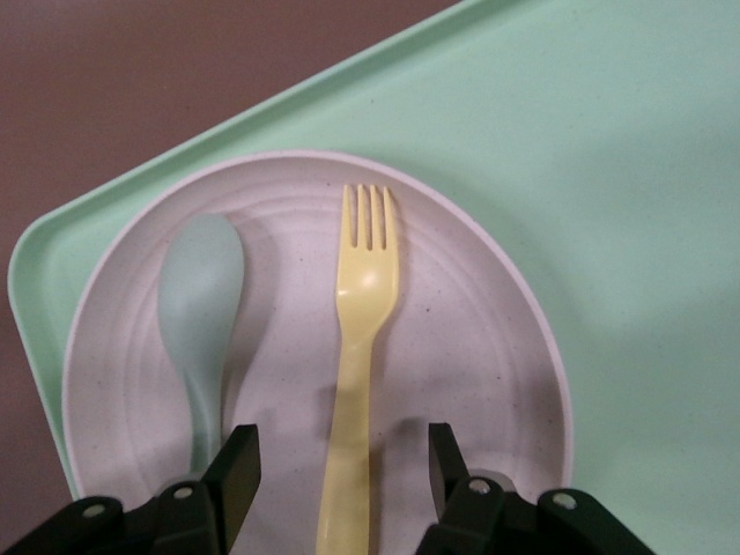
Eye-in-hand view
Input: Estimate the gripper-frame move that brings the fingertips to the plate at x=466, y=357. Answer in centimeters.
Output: 4.7 centimetres to the right, 2.9 centimetres up, 1.0 centimetres forward
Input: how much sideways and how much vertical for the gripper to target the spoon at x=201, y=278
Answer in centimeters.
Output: 5.4 centimetres to the left, 5.9 centimetres up
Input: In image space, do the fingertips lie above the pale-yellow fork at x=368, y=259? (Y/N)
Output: N
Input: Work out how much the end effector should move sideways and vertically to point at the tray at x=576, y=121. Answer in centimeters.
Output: 8.6 centimetres to the right, 11.7 centimetres up
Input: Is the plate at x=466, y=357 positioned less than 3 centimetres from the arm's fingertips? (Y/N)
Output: N
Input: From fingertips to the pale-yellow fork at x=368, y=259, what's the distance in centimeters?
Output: 6.8 centimetres
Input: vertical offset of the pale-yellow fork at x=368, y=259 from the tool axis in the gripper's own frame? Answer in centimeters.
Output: 6.6 centimetres up
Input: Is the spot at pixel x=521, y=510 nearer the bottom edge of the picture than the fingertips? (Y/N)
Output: Y
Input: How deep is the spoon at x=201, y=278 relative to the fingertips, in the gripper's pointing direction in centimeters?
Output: 1.3 centimetres
